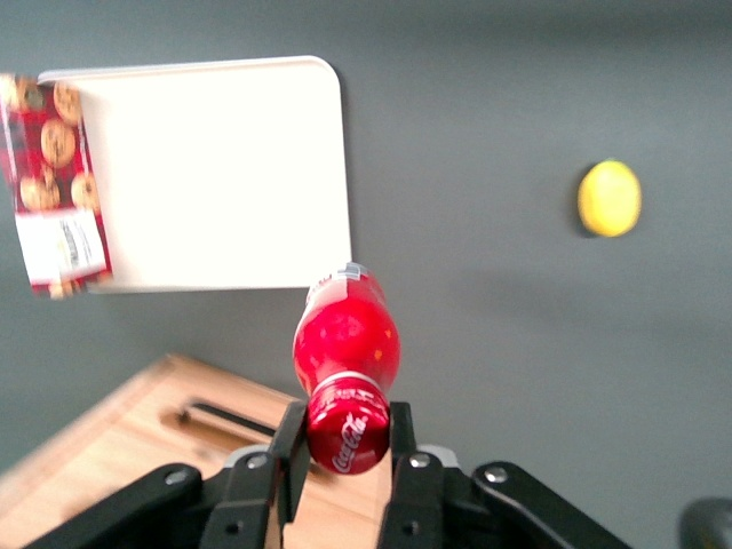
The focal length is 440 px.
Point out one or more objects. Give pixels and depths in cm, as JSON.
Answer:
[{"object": "coke bottle", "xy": [347, 343], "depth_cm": 17.3}]

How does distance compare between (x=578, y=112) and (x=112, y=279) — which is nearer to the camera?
(x=578, y=112)

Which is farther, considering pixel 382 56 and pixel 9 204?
pixel 9 204

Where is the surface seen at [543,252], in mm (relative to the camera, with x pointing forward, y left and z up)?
(532, -209, 28)

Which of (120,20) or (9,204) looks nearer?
(120,20)

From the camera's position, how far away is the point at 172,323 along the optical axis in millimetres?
592

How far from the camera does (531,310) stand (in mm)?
551

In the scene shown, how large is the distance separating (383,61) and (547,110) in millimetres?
192

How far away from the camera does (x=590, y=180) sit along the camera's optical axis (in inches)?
19.21

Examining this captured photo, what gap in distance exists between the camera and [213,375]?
592mm

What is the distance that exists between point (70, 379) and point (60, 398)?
3.9cm

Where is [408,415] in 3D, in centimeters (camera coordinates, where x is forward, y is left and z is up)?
(13.4, -1.1, -4.3)

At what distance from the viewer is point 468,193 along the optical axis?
52.2 cm

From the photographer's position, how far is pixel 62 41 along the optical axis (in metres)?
0.511

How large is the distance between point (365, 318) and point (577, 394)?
49.6 cm

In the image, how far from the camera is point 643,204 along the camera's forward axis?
1.672ft

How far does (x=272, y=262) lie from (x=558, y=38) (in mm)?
416

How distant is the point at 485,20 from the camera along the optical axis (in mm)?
474
